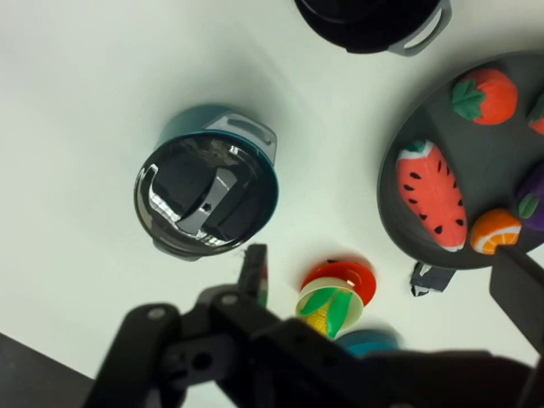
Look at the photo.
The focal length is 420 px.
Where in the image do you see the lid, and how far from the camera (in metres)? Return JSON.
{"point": [207, 199], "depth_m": 0.344}

